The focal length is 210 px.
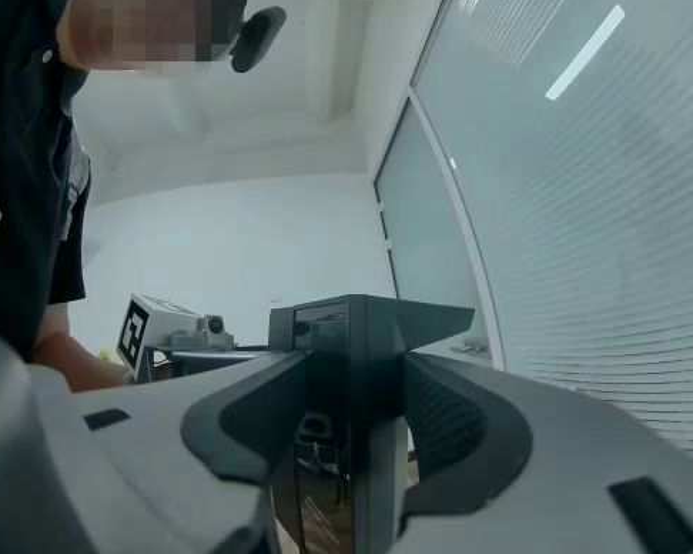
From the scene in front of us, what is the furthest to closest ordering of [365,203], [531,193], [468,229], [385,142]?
1. [365,203]
2. [385,142]
3. [468,229]
4. [531,193]

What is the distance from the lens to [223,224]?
1637mm

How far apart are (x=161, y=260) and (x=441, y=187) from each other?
7.031 feet

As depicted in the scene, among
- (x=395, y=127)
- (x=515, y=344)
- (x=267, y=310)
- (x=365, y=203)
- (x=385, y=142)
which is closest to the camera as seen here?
(x=515, y=344)

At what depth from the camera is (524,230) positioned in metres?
0.512

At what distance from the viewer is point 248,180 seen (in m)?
1.736

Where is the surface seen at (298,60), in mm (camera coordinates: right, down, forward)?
(-482, -2028, 1421)

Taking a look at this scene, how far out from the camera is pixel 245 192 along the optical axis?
171.4cm

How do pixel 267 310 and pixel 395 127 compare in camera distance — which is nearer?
pixel 395 127

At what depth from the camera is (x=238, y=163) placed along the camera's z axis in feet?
6.052

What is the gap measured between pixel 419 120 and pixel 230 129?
7.081 feet

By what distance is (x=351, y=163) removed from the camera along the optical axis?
1.989m

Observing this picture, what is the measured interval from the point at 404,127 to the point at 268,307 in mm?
1536

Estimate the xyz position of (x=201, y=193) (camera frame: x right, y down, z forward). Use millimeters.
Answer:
(-1345, -729, 1676)

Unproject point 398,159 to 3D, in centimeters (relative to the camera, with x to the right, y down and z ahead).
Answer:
(34.5, -77.1, 126.1)

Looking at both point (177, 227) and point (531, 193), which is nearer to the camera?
point (531, 193)

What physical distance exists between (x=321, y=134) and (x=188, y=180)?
4.864ft

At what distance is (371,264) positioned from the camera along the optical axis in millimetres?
1673

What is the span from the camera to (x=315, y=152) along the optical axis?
1993 millimetres

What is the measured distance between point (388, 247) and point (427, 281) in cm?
60.1

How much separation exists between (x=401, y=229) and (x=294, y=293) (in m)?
0.899

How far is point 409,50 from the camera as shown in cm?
76.0

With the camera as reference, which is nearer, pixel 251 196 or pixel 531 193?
pixel 531 193
